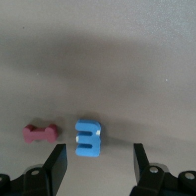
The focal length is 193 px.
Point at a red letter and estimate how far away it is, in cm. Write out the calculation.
Pixel: (39, 133)
Endpoints: (23, 133), (58, 133)
Size in the image = 58 - 23 = 35 px
Real size ≈ 3.4 cm
Depth = focal length · real size / size in the image = 193 · 3.4 / 35 = 18.7 cm
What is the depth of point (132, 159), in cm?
19.5
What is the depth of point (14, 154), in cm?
20.1
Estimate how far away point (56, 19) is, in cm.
16.3
